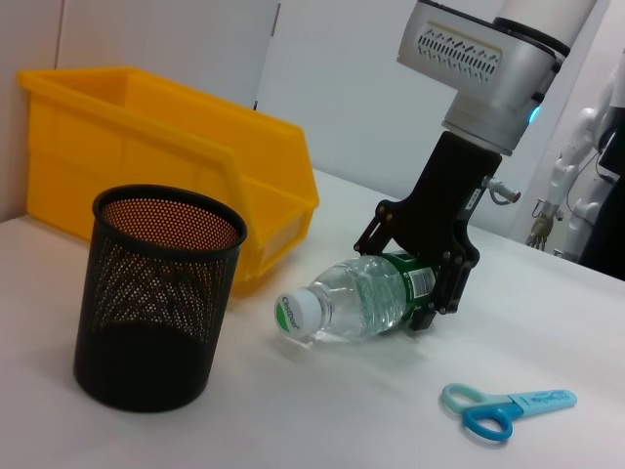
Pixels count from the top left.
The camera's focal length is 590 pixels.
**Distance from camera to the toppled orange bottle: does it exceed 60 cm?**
I don't see any toppled orange bottle in this image.

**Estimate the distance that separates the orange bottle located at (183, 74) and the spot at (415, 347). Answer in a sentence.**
I don't see the orange bottle anywhere in the frame.

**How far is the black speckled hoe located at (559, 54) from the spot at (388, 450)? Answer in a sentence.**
This image doesn't seem to have a black speckled hoe in it.

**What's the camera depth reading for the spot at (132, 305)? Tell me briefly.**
30.9 cm or so.

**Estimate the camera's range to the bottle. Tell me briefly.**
Around 43.5 cm.

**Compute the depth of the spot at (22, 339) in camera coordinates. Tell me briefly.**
36.2 cm from the camera.

